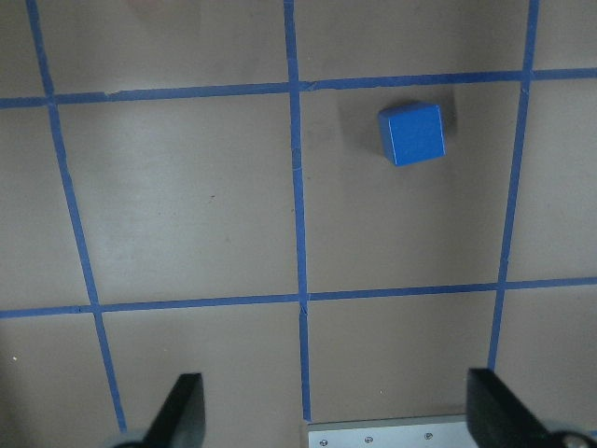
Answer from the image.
camera to the surface at (269, 259) distance pls
Give it in millimeters.
498 millimeters
the camera and the surface at (351, 187) less than 900 millimeters apart?
Yes
From the camera's point of view, is the surface at (187, 40) or the surface at (334, 316) farther away?
The surface at (334, 316)
camera to the surface at (17, 266) distance pls
Give it in millimeters.
492 millimeters
Is the surface at (131, 255) located more distant from the camera compared to the surface at (125, 26)?
Yes
